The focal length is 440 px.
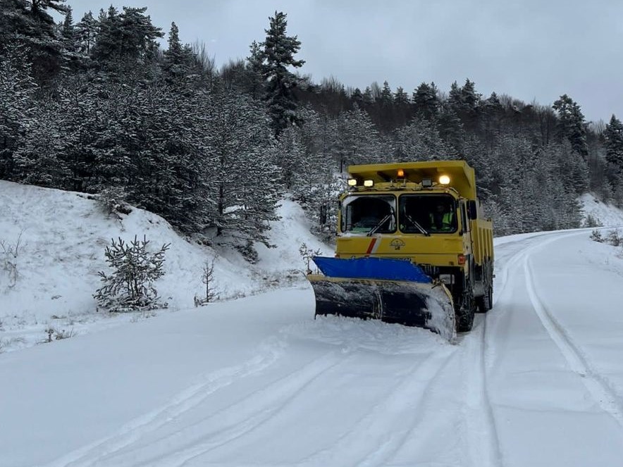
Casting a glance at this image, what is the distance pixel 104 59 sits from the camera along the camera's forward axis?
40455 mm

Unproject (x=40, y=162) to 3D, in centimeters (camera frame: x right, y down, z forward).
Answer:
(-1041, -274, 1716)

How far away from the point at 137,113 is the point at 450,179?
1450 centimetres

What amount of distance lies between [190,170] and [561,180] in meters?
71.0

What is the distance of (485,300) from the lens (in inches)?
404

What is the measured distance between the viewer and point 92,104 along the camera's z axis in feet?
61.3

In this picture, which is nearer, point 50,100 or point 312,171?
point 50,100

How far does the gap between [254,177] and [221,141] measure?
8.49 ft

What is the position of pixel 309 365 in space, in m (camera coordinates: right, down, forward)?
(-0.02, 1.71, 5.68)

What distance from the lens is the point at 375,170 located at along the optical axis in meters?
8.74

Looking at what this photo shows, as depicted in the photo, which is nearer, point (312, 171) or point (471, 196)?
point (471, 196)

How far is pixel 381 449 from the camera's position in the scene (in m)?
3.45

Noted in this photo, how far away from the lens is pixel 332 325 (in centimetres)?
728

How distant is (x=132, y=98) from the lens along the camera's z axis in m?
19.0

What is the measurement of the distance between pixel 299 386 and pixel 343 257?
131 inches

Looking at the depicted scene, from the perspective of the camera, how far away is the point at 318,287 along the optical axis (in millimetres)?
7465

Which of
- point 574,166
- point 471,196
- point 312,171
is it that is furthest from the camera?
point 574,166

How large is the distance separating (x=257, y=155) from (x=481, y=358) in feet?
64.4

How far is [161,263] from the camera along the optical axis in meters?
12.9

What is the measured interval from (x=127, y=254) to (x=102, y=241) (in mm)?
3594

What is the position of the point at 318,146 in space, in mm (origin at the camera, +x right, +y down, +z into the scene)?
(791, -9072, 46017)

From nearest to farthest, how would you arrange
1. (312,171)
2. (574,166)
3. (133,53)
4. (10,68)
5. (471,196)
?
(471,196) → (10,68) → (312,171) → (133,53) → (574,166)
